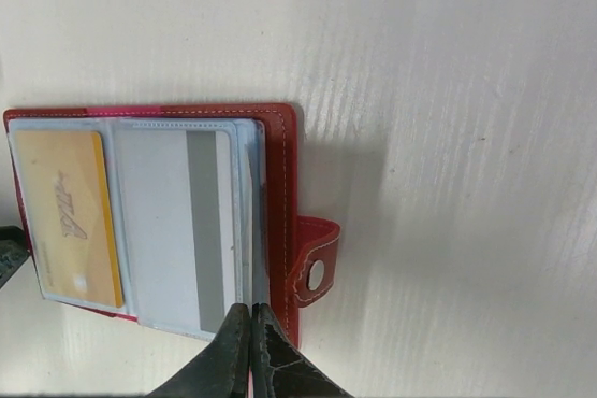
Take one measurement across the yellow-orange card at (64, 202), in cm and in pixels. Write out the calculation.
Actual size ≈ 8.6 cm
Opposite edges: (55, 131), (78, 299)
Apparent size = sqrt((78 - 55)^2 + (299 - 131)^2) = 170 px
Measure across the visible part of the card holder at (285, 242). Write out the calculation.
Actual size ≈ 10.0 cm
Opposite edges: (170, 105), (174, 332)
Apparent size = sqrt((174 - 170)^2 + (332 - 105)^2) = 227 px
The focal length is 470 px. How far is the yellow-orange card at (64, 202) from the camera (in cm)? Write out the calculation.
Distance from the camera = focal length * actual size / apparent size = 470 * 8.6 / 170 = 23.8 cm
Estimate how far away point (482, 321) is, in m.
0.160
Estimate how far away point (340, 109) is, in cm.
15.9
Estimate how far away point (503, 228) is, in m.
0.148
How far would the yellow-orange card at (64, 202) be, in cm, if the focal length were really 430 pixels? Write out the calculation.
Distance from the camera = focal length * actual size / apparent size = 430 * 8.6 / 170 = 21.8 cm
